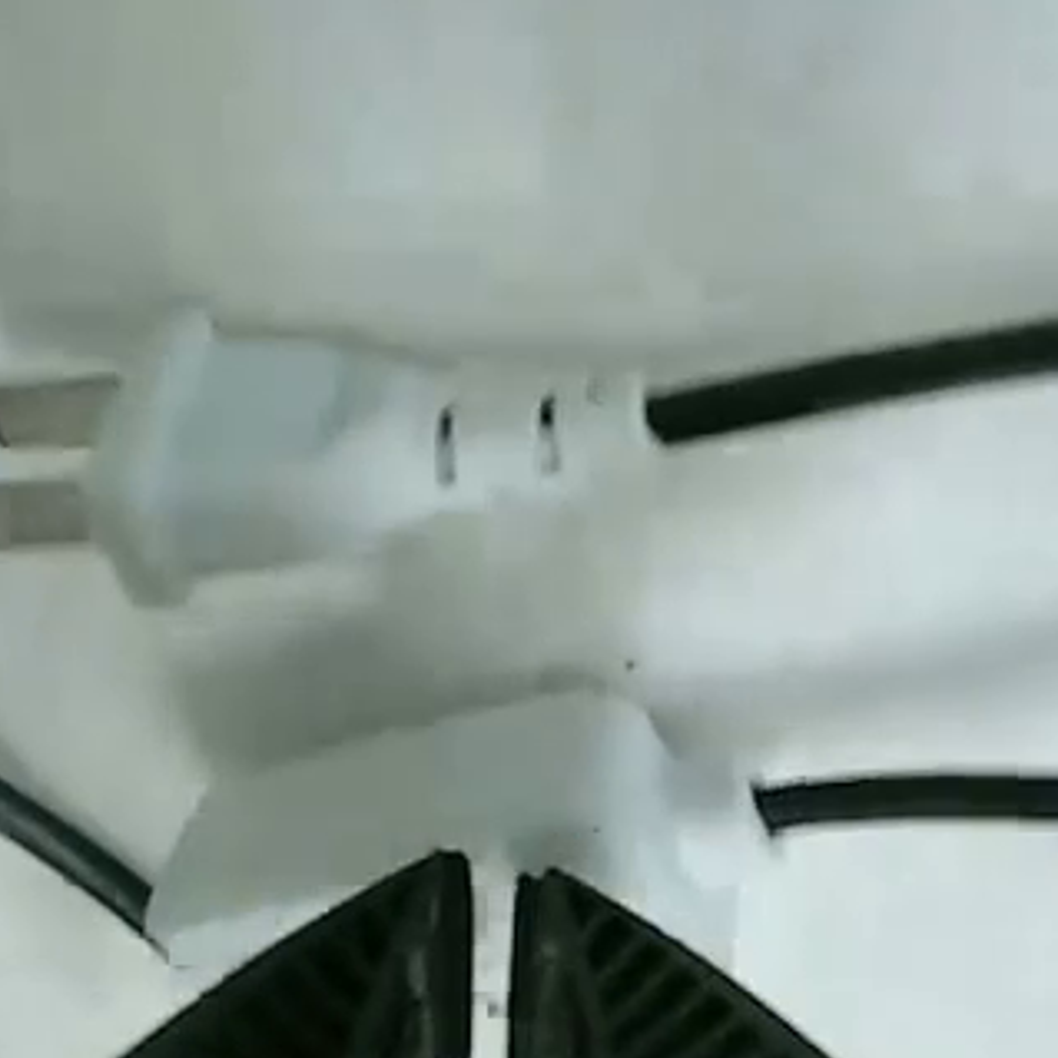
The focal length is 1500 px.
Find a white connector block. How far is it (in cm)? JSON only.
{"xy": [558, 777], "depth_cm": 13.1}
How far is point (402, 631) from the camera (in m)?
0.14
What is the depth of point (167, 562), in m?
0.13
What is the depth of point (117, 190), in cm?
11.6
